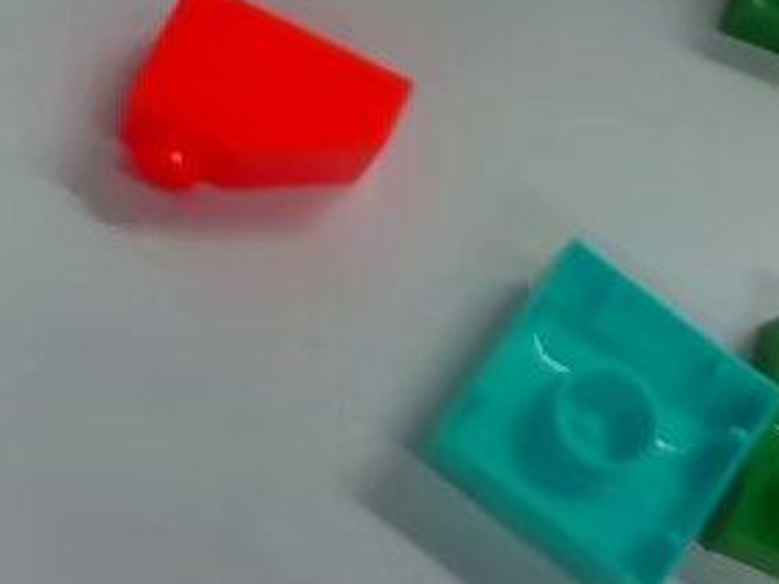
The breadth of the blue block seen at column 606, row 420 is about 3.2 centimetres.
Based on the photo, the length of the red block seen at column 246, row 103 is estimated at 3.1 centimetres.
In reality, the red block seen at column 246, row 103 is 2.2 centimetres wide.
